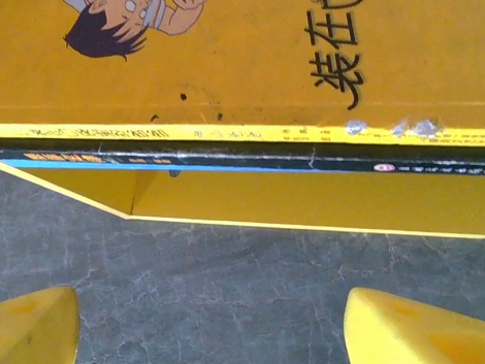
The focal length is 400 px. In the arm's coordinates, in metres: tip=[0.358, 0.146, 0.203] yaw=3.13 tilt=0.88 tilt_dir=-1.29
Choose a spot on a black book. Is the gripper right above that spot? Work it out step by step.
Black book: pixel (238, 160)
Spot straight below the gripper: (307, 313)
Error right in the image: about -0.002 m
Error up in the image: about 0.047 m
Image right, in the arm's axes = (cos(yaw), sin(yaw)) = (cos(3.13), sin(3.13)) = (-1.000, 0.012)
Image up, in the arm's axes = (-sin(yaw), cos(yaw)) = (-0.012, -1.000)
Move = error right * image right + error up * image up = -0.002 * (-1.000, 0.012) + 0.047 * (-0.012, -1.000) = (0.001, -0.047) m
Goal = tip + move = (0.358, 0.146) + (0.001, -0.047) = (0.359, 0.099) m
Length of the move = sqrt(0.001^2 + (-0.047)^2) = 0.047 m
Lined up (within 0.02 m)? 0.047 >= 0.02, so no
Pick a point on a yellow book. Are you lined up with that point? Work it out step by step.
Yellow book: pixel (218, 25)
Spot straight below the gripper: (307, 313)
Error right in the image: about -0.003 m
Error up in the image: about 0.092 m
Image right, in the arm's axes = (cos(yaw), sin(yaw)) = (cos(3.13), sin(3.13)) = (-1.000, 0.012)
Image up, in the arm's axes = (-sin(yaw), cos(yaw)) = (-0.012, -1.000)
Move = error right * image right + error up * image up = -0.003 * (-1.000, 0.012) + 0.092 * (-0.012, -1.000) = (0.002, -0.092) m
Goal = tip + move = (0.358, 0.146) + (0.002, -0.092) = (0.360, 0.054) m
Length of the move = sqrt(0.002^2 + (-0.092)^2) = 0.092 m
Lined up (within 0.02 m)? 0.092 >= 0.02, so no
